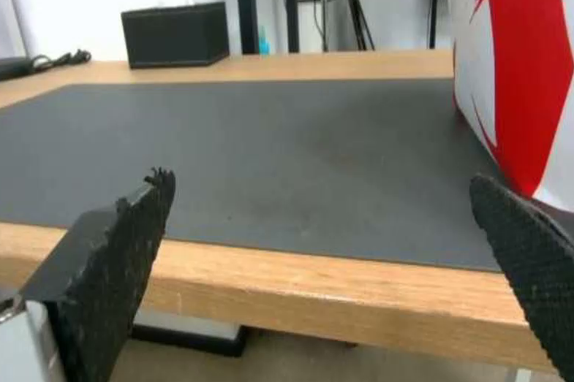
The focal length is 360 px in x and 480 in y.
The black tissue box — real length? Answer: Approximately 22.9 cm.
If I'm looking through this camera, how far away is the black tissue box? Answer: Approximately 77.3 cm.
